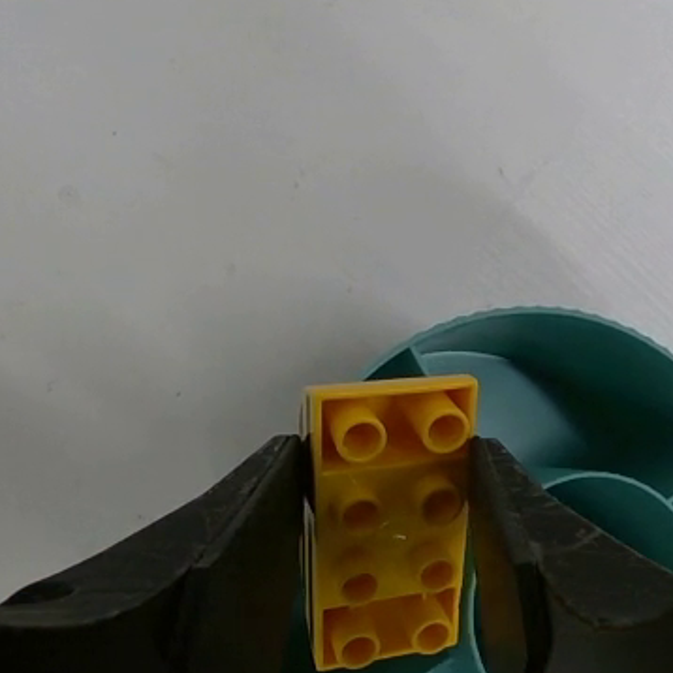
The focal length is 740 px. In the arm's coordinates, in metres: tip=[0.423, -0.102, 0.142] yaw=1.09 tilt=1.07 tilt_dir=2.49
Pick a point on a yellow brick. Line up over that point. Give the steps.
Yellow brick: at (388, 523)
Spot straight below the gripper: (382, 453)
Offset right in the picture ≈ -0.001 m
Offset up in the picture ≈ -0.014 m
Picture right, in the arm's axes = (cos(yaw), sin(yaw)) = (cos(1.09), sin(1.09)) = (0.462, 0.887)
Picture up, in the arm's axes = (-sin(yaw), cos(yaw)) = (-0.887, 0.462)
Move = offset right * picture right + offset up * picture up = -0.001 * (0.462, 0.887) + (-0.014) * (-0.887, 0.462) = (0.012, -0.007) m
Target = tip + move = (0.423, -0.102) + (0.012, -0.007) = (0.435, -0.109) m
Distance to move = sqrt(0.012^2 + (-0.007)^2) = 0.014 m
Already lined up (within 0.02 m)? 0.014 < 0.02, so yes
